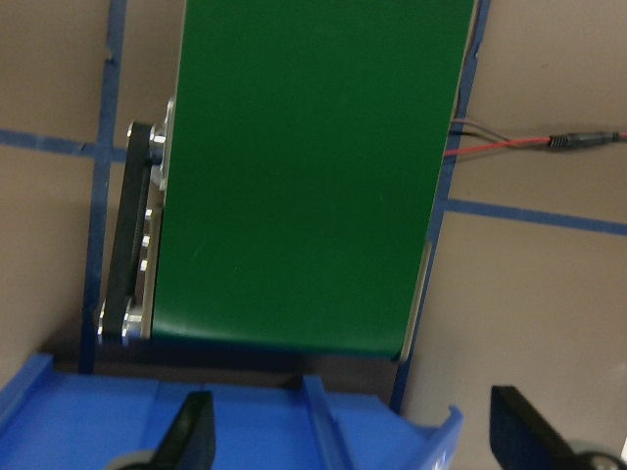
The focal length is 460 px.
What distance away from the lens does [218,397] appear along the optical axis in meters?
0.320

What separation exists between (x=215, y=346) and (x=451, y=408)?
19.0 cm

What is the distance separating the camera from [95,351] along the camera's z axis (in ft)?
1.058

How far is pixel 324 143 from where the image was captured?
0.253m

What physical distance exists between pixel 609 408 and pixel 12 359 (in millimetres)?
494

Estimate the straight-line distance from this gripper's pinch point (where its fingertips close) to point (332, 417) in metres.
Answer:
0.155

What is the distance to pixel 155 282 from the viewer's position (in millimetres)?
248

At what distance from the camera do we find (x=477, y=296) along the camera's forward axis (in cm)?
36.6

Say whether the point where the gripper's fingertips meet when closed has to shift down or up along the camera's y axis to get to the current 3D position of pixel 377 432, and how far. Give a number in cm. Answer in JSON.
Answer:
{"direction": "down", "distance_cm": 7.6}

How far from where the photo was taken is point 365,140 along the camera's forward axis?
25.7 cm

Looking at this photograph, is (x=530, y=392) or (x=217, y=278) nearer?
(x=217, y=278)

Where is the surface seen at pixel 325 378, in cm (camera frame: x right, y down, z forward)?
(0.8, 11.2, 35.7)

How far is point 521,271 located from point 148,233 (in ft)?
0.935

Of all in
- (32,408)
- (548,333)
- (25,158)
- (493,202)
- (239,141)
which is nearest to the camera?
(239,141)

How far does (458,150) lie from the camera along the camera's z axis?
336mm

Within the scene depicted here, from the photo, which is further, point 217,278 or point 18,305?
point 18,305

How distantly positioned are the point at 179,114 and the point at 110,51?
9.6 centimetres

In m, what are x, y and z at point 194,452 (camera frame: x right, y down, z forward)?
(-0.032, 0.058, 0.122)

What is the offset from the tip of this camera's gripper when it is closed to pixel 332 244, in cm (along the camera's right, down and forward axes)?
(-0.2, -5.2, 10.3)

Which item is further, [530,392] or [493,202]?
[530,392]

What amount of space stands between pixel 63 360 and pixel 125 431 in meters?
0.090

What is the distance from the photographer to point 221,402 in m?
0.314

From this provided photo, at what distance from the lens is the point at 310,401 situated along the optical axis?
0.320 metres

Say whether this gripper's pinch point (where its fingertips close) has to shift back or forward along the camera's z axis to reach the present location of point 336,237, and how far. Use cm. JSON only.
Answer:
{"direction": "forward", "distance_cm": 10.2}

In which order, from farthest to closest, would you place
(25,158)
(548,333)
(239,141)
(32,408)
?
(548,333), (25,158), (32,408), (239,141)

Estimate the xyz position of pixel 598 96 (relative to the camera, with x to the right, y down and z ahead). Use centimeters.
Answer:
(21.6, -10.6, 34.7)

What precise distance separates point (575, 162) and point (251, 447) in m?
0.314
